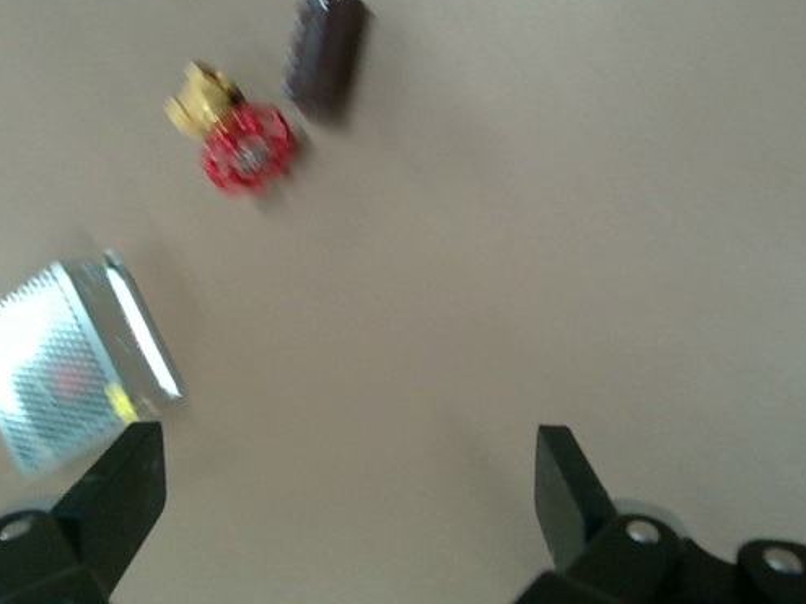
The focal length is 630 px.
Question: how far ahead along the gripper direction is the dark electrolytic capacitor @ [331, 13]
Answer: 6.5 in ahead.

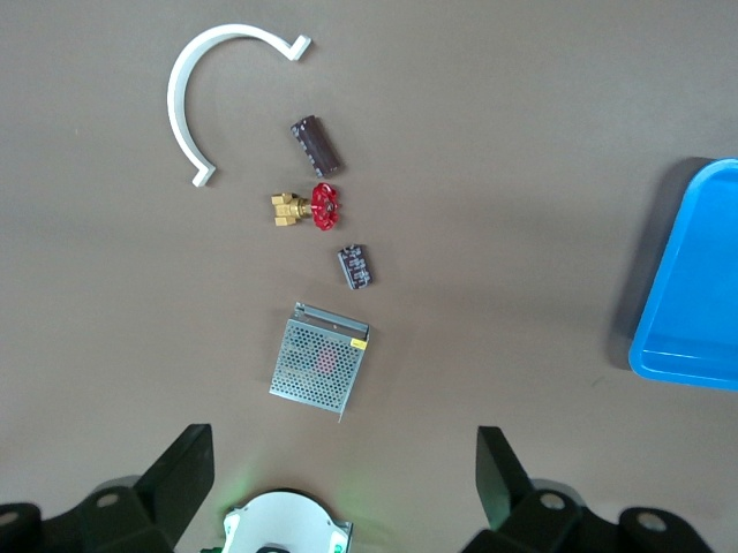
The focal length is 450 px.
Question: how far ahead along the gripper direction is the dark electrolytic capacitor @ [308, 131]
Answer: 12.9 in ahead.

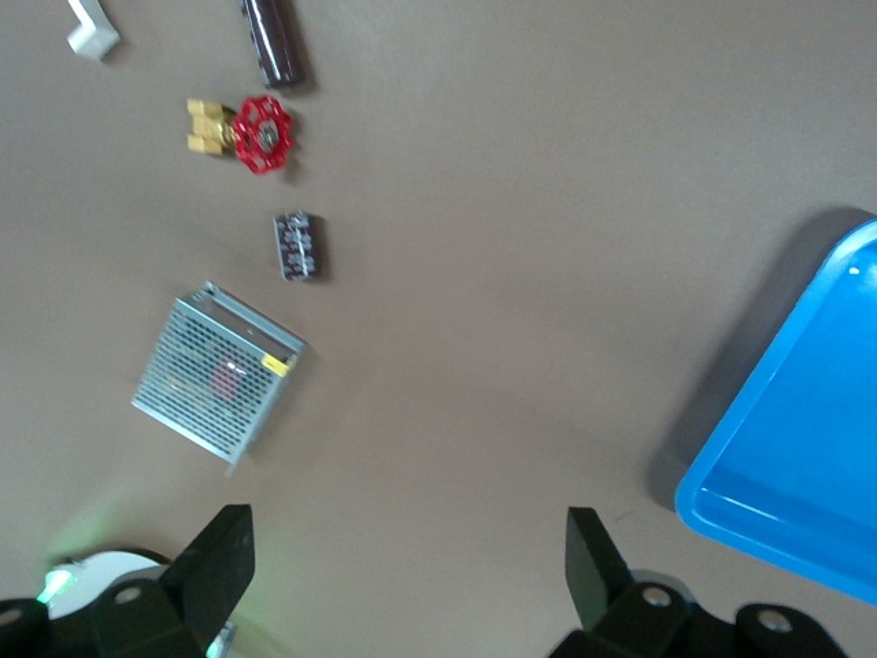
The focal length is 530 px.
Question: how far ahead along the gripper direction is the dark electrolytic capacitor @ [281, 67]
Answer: 8.2 in ahead.

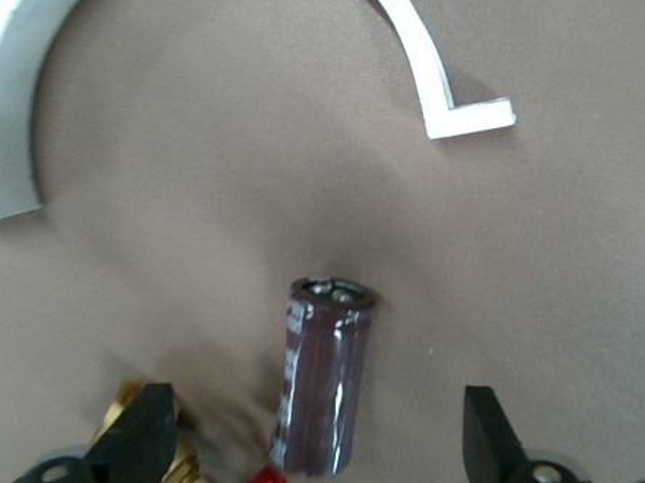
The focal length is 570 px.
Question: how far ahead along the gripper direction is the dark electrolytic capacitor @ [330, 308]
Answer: 0.8 in ahead.

